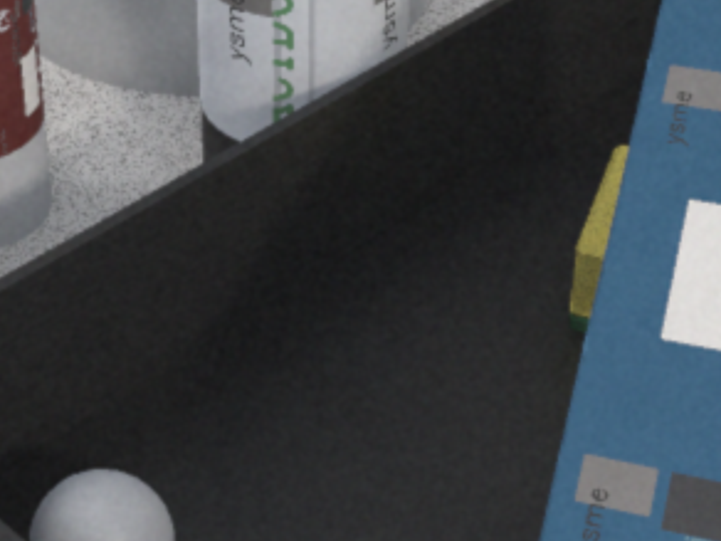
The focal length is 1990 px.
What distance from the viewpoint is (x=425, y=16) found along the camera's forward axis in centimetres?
86.3

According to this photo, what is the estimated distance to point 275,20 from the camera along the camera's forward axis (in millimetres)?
679

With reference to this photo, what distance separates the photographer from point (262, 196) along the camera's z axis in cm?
67.2

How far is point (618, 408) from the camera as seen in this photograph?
0.48 metres

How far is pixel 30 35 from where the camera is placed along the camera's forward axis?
0.70 meters

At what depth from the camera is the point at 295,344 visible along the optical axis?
68.8cm

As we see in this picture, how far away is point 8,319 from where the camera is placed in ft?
1.98

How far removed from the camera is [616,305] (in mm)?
500

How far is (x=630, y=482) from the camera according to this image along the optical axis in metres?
0.47
